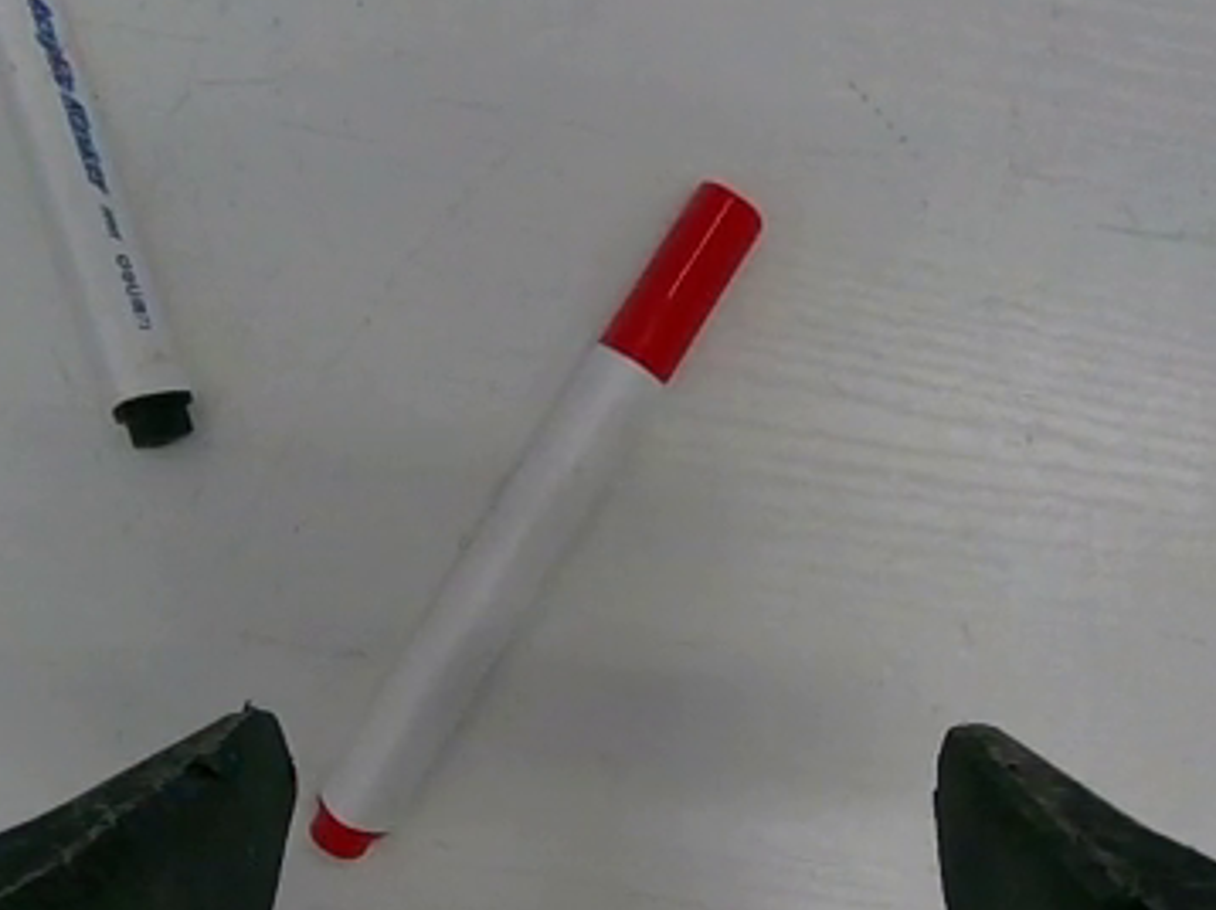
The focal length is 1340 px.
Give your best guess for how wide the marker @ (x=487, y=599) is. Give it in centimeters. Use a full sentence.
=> To fit around the marker @ (x=487, y=599), the fingers should spread 1.4 centimeters.
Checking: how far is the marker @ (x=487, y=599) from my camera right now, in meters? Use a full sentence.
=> The distance from the camera to the marker @ (x=487, y=599) is 0.218 meters.
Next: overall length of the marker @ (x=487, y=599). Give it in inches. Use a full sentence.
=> The physical length of the marker @ (x=487, y=599) comes to roughly 4.9 inches.
